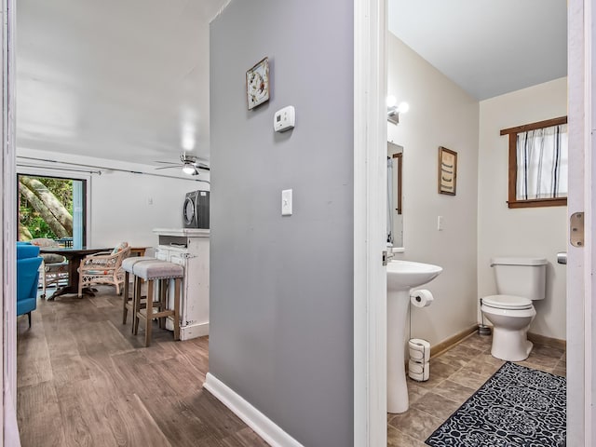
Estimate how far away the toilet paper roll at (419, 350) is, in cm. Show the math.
Edges: (419, 338), (419, 362)
True span ~ 15.5 cm
Span in the image = 362 - 338 = 24 px
Focal length ~ 300 px
Depth = focal length * true span / span in the image = 300 * 15.5 / 24 = 193.8 cm
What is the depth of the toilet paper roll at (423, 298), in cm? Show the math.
Edges: (410, 298), (433, 298)
True span ~ 14.9 cm
Span in the image = 433 - 410 = 23 px
Depth = focal length * true span / span in the image = 300 * 14.9 / 23 = 194.3 cm
